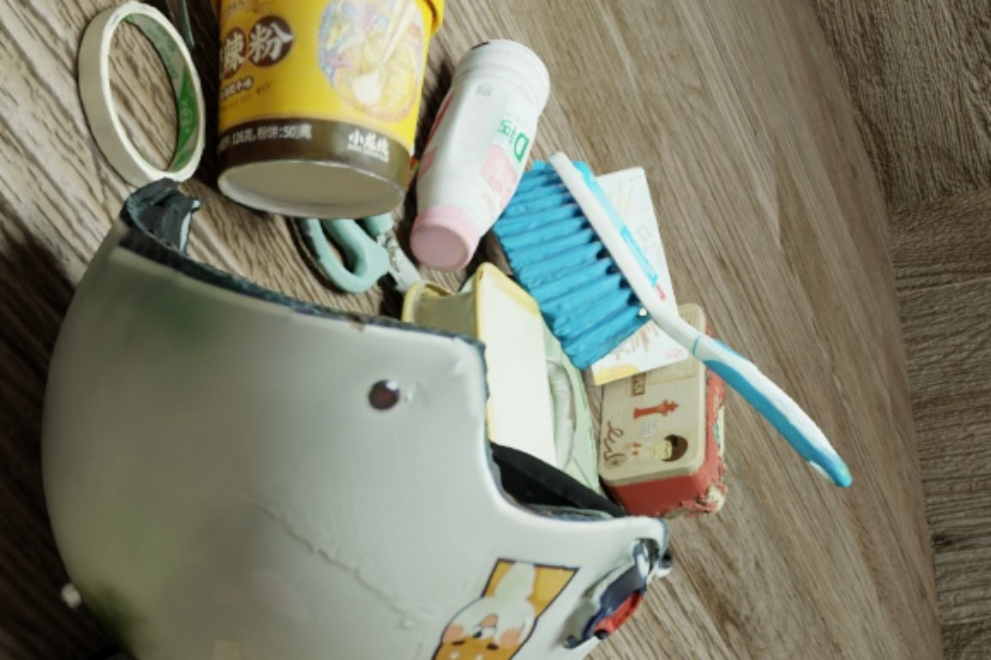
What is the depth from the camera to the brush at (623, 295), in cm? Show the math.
Edges: (553, 157), (847, 487)
Real size parallel to the image plane ≈ 28.1 cm
Apparent size = √((847 − 553)² + (487 − 157)²) = 442 px
Focal length ≈ 1570 px
Depth = focal length × real size / apparent size = 1570 × 28.1 / 442 = 99.8 cm
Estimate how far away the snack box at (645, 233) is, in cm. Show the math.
Edges: (599, 175), (641, 372)
Real size parallel to the image plane ≈ 15.9 cm
Apparent size = √((641 − 599)² + (372 − 175)²) = 201 px
Depth = focal length × real size / apparent size = 1570 × 15.9 / 201 = 124.2 cm
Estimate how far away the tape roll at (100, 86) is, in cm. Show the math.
Edges: (121, 3), (176, 181)
Real size parallel to the image plane ≈ 8.6 cm
Apparent size = √((176 − 121)² + (181 − 3)²) = 186 px
Depth = focal length × real size / apparent size = 1570 × 8.6 / 186 = 72.6 cm
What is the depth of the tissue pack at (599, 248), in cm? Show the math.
Edges: (526, 171), (630, 338)
Real size parallel to the image plane ≈ 14.6 cm
Apparent size = √((630 − 526)² + (338 − 171)²) = 197 px
Depth = focal length × real size / apparent size = 1570 × 14.6 / 197 = 116.4 cm
